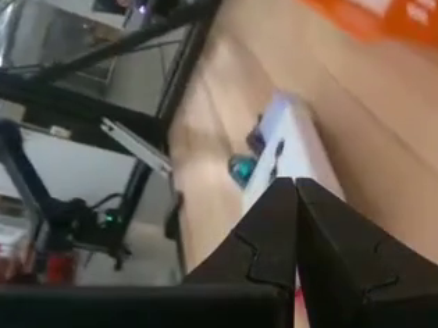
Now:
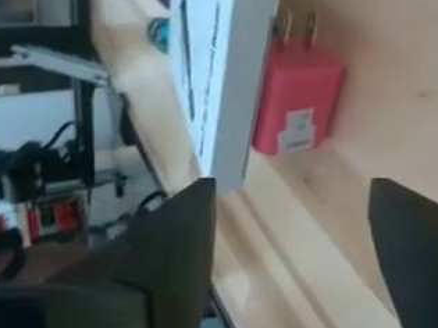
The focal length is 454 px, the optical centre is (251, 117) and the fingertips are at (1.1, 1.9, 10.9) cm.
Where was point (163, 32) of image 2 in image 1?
[241, 167]
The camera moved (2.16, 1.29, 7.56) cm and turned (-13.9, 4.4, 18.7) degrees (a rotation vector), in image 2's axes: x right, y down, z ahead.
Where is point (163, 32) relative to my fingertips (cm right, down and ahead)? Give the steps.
Match in image 1: (241, 167)
Lens distortion: small
Corrected for the turn = (241, 167) rotated by (13.9, -4.4, -18.7) degrees = (205, 64)
Parallax in x = 205 − 163 = 42 px
Pixels from centre = 205 − 251 = -46 px
Depth = (focal length × move right − pixels from centre × move ahead) / parallax = (454 × 2.16 − (-46) × 7.56) / 42 = (980.64 − (-347.76)) / 42 = 1328.4 / 42 = 31.6 cm
Right of the camera = (x − centre x) × depth / focal length = (163 − 251) × 31.6 / 454 = -6.1 cm
Down from the camera = (y − centre y) × depth / focal length = (32 − 117) × 31.6 / 454 = -5.9 cm
Offset = (right, down, depth) − fingertips = (-6.1, -5.9, 31.6) − (1.1, 1.9, 10.9) = (-7.2, -7.8, 20.7) cm
If I closed now, would that point be between the fingertips? no
